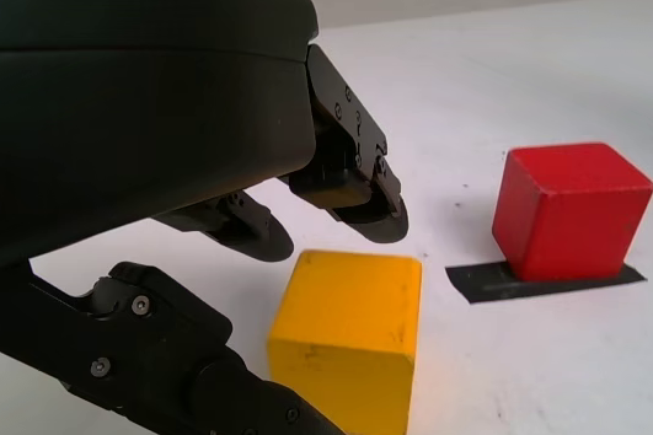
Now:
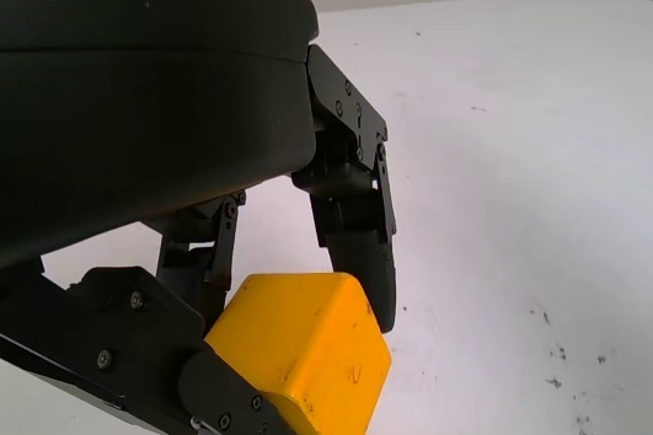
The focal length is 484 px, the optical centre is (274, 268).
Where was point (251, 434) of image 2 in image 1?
on the gripper
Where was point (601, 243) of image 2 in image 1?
out of view
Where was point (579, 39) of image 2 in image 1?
out of view
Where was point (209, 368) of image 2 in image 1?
on the gripper
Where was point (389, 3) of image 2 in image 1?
out of view
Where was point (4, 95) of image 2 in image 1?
on the gripper
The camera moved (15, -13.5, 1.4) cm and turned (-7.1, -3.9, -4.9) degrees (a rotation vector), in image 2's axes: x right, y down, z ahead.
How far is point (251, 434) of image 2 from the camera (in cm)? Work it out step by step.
Match in image 1: it moves with the camera, so can't triangulate
Estimated depth ≈ 10.6 cm
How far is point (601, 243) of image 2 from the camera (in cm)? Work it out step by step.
Match in image 1: out of view, so can't triangulate
Estimated depth ≈ 30.3 cm
